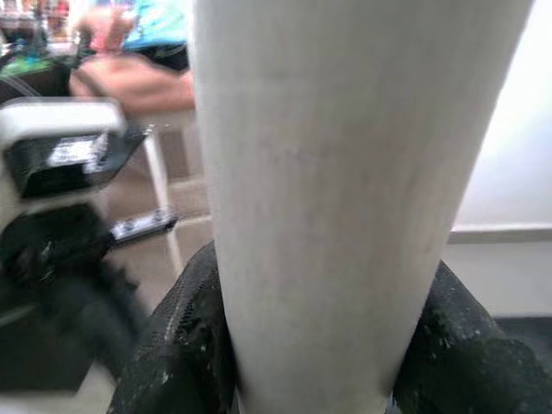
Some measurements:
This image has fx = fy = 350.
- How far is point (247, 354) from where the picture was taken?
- Around 2.5 inches.
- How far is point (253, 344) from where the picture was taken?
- Around 2.4 inches.
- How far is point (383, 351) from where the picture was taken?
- Around 2.3 inches.
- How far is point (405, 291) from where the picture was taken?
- Around 2.2 inches.
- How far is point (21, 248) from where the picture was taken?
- Around 6.1 inches.
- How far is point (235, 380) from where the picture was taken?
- Around 2.8 inches.
